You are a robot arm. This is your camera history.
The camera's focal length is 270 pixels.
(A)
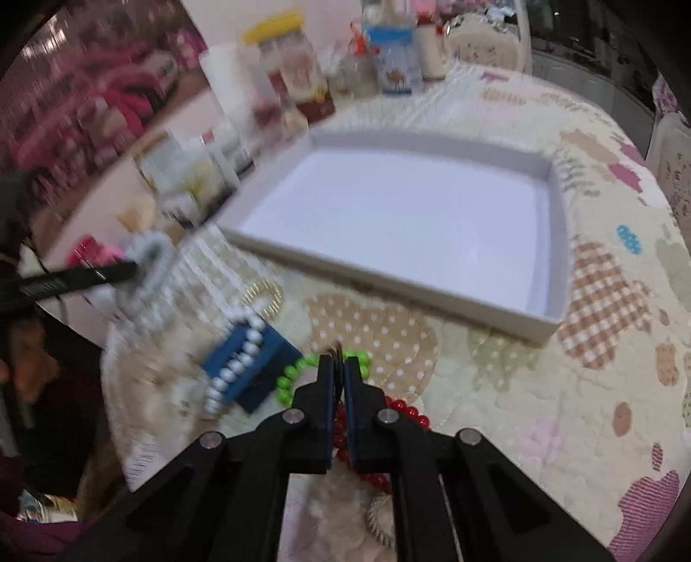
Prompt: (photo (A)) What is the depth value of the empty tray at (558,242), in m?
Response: 0.155m

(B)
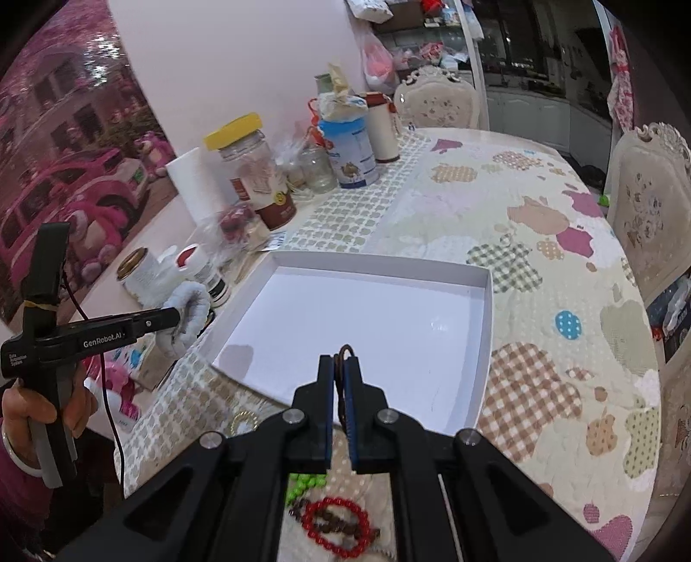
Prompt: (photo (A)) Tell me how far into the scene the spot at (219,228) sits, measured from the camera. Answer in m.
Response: 0.272m

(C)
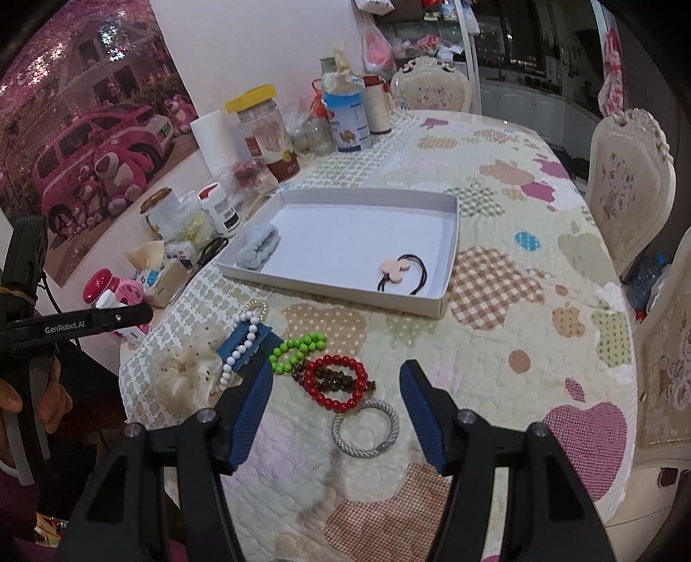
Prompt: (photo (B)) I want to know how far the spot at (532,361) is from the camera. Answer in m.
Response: 0.214m

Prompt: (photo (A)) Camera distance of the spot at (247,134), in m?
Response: 0.383m

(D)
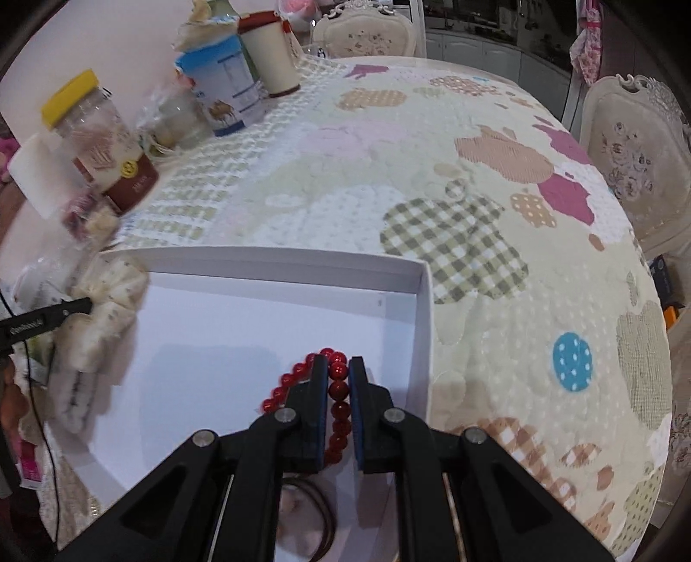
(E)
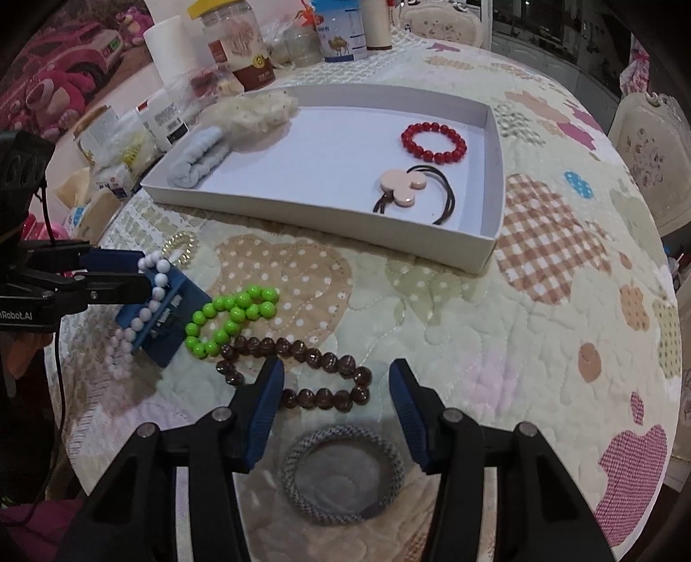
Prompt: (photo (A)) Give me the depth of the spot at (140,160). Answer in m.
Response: 0.292m

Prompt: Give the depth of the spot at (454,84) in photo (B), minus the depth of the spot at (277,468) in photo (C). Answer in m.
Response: 0.751m

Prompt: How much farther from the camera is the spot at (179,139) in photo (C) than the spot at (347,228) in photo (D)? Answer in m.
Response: 0.263m

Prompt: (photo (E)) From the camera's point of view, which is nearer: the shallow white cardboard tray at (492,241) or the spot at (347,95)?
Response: the shallow white cardboard tray at (492,241)

